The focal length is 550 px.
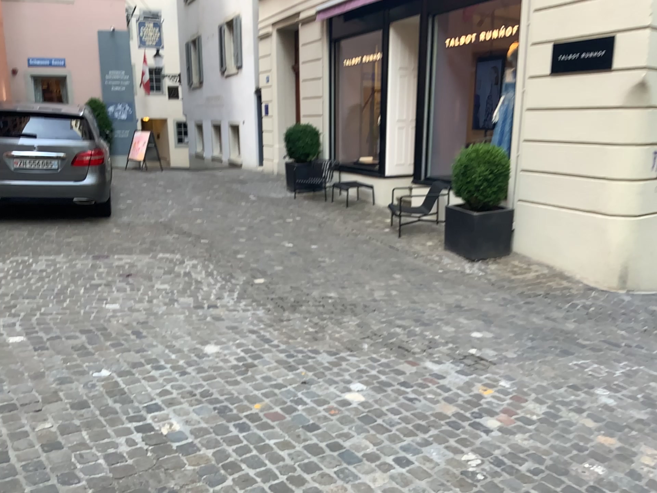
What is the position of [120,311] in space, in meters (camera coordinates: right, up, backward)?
(-1.56, -0.49, -4.22)

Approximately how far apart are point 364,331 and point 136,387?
1.86 m

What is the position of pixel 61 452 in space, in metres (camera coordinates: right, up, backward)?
(-1.12, -0.88, -2.35)

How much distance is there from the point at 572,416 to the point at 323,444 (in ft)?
5.02

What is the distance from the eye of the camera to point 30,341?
11.4ft

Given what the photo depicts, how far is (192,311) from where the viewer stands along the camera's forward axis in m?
4.39

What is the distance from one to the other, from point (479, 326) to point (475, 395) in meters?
1.50

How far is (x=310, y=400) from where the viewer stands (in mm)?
3029

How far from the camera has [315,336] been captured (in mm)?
4055

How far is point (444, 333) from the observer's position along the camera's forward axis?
4.41 meters

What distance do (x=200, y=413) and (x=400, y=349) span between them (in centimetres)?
167

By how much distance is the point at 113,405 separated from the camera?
278 centimetres

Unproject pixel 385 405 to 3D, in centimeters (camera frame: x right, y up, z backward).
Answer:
(35, -89, -306)

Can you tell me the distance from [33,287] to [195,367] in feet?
7.11

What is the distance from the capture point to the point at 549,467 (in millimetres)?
2592

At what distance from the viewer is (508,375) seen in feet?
12.0

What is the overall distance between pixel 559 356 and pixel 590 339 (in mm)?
778

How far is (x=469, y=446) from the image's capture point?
2.71 metres
